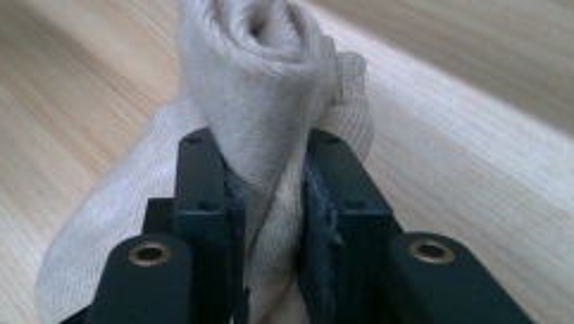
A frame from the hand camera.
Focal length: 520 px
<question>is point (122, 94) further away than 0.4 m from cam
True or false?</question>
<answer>false</answer>
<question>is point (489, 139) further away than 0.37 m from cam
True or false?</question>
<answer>false</answer>
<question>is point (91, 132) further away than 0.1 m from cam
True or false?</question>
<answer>true</answer>
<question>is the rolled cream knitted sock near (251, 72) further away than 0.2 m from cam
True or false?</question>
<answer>false</answer>
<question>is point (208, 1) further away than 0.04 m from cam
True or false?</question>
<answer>true</answer>
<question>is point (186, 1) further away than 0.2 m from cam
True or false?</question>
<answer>false</answer>
